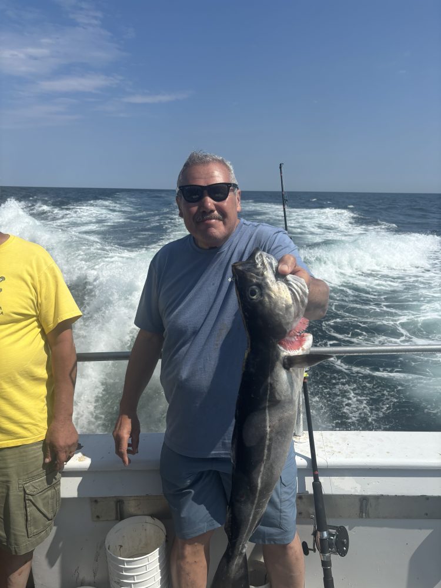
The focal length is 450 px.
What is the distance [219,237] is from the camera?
6.51 ft

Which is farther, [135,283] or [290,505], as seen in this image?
[135,283]

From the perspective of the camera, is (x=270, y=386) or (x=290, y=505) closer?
(x=270, y=386)

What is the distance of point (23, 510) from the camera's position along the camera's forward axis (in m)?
2.07

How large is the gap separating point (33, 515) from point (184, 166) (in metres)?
1.76

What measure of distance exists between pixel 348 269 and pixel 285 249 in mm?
13589

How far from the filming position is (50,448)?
2.11 meters

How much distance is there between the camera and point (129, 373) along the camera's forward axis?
225 centimetres

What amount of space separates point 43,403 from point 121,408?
37 centimetres

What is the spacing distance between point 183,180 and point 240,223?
33 centimetres

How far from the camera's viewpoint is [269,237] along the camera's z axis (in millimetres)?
2021

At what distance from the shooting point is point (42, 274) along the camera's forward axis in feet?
6.68

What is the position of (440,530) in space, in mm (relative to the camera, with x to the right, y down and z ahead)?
(1148, 1234, 2367)

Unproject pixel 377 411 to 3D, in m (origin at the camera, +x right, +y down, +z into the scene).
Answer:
(2.45, 1.84, 7.09)

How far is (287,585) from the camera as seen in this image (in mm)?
2086

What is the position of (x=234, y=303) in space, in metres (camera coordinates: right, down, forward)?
(0.06, 0.04, 1.93)

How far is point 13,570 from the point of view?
2.17 meters

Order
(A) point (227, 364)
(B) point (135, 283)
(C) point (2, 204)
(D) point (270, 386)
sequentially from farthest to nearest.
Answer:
(C) point (2, 204) > (B) point (135, 283) > (A) point (227, 364) > (D) point (270, 386)

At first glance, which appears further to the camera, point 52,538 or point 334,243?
point 334,243

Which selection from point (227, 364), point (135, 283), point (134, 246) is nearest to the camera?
point (227, 364)

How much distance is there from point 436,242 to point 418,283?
684cm

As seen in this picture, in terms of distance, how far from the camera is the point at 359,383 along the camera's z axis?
7.86 metres

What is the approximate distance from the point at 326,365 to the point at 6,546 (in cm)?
704
